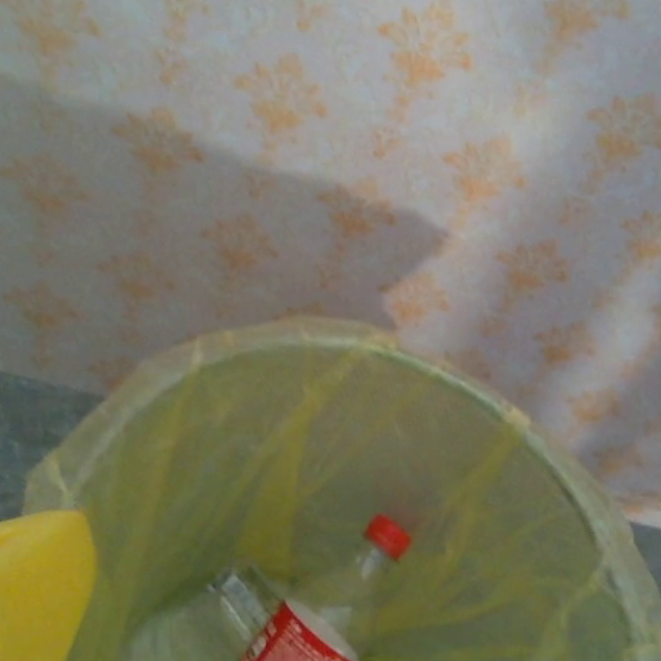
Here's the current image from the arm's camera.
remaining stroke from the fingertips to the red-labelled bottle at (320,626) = 7.1 in
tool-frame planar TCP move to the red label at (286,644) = 2.4 in to the left / 10.8 in down
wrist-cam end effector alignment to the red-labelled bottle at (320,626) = 1.6 in to the left / 10.8 in down
